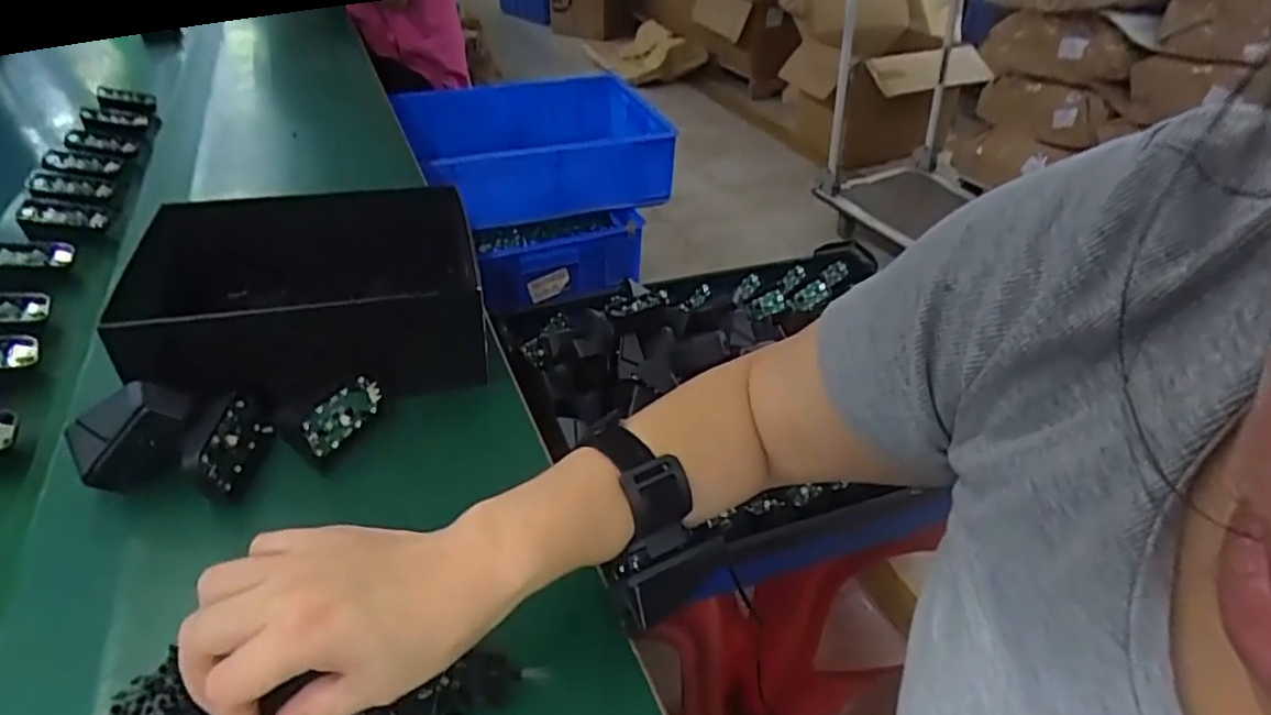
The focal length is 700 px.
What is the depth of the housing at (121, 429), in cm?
42.2
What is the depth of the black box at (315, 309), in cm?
53.4
